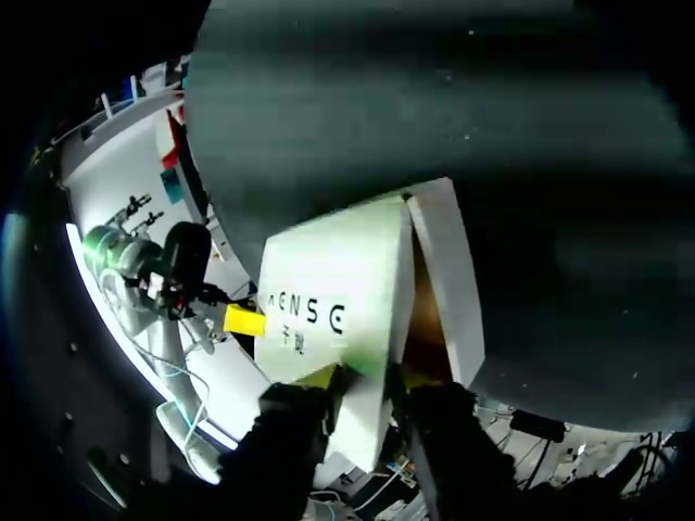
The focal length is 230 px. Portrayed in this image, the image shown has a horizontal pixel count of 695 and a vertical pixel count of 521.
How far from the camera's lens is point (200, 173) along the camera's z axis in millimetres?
533

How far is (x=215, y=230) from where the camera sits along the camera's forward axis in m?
2.246

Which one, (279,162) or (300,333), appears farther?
(279,162)

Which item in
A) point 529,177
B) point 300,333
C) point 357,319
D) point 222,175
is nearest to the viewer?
point 529,177

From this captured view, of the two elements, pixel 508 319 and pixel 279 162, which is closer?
pixel 508 319

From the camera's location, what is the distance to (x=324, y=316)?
13.8 cm

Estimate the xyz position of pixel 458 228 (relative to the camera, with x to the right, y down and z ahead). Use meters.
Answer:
(0.051, -0.026, 0.111)

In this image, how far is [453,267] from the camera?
0.108 m

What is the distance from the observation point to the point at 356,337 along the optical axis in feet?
0.382

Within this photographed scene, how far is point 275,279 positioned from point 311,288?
2.70 inches

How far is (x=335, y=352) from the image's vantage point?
12.8 cm

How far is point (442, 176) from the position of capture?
0.356 feet

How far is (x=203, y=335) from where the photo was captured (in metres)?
1.272

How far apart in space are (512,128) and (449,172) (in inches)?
1.70

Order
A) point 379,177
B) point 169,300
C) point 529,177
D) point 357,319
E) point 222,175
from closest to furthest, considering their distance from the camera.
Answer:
1. point 529,177
2. point 357,319
3. point 379,177
4. point 169,300
5. point 222,175

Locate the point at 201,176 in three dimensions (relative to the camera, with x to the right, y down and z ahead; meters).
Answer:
(-0.515, -0.323, 0.539)

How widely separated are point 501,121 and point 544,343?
0.136 m

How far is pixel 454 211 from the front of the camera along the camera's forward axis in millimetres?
108

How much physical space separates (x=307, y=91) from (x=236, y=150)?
203mm

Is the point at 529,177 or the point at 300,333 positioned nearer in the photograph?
the point at 529,177

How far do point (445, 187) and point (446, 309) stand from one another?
6.2 centimetres

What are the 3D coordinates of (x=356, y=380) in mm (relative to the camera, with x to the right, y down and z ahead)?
(-3, 55, 114)

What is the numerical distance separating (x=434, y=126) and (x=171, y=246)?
27.9 centimetres
